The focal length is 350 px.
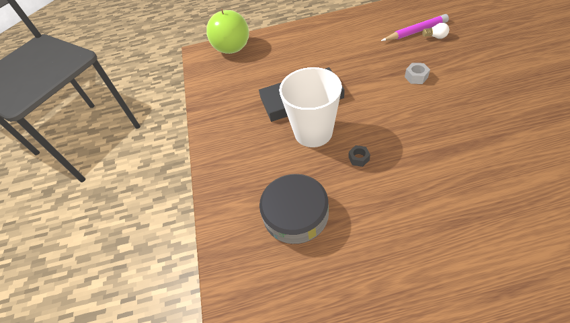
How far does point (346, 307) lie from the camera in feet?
1.240

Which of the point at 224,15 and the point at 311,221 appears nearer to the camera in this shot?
the point at 311,221

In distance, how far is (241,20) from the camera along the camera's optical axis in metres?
0.633

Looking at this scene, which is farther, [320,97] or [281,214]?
[320,97]

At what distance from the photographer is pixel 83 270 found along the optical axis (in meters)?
1.409

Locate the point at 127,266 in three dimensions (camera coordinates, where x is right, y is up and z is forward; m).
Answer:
(-0.632, -0.422, 1.396)

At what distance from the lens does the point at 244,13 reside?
2.431m

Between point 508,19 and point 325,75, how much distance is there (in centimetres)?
41.6

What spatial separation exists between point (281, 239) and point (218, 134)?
215 millimetres

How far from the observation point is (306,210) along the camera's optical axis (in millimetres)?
414

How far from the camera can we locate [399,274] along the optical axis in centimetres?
39.3

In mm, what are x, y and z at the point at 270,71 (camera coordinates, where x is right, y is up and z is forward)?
(-26, 162, 631)

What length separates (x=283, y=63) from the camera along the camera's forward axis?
0.640m

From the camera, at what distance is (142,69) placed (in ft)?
7.137

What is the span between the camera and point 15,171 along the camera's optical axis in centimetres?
177.9

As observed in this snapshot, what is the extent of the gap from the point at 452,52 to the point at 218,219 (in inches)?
19.06

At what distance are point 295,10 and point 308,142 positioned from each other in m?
2.130

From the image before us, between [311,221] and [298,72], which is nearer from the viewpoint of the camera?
[311,221]

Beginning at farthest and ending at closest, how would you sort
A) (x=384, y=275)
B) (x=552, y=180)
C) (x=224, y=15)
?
(x=224, y=15) → (x=552, y=180) → (x=384, y=275)

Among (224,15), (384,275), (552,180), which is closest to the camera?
(384,275)

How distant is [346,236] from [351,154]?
0.117m

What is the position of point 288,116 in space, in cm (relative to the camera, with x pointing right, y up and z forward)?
(0.5, 6.2, 47.8)

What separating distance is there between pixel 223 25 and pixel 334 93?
266 mm
